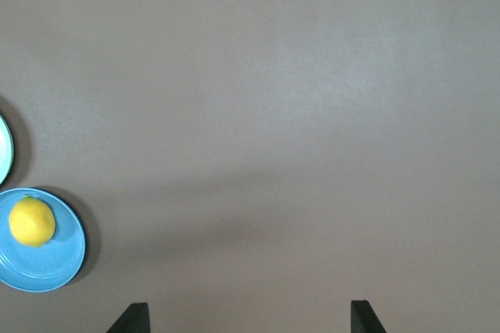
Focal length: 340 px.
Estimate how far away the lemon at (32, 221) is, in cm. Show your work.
Actual size ≈ 7.7 cm
Endpoints: (22, 242), (42, 201)
Apparent size = √((42 − 22)² + (242 − 201)²) = 46 px
Depth = focal length × actual size / apparent size = 340 × 7.7 / 46 = 56.9 cm
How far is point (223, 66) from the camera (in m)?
0.58
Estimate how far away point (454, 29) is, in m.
0.56
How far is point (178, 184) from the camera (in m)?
0.62
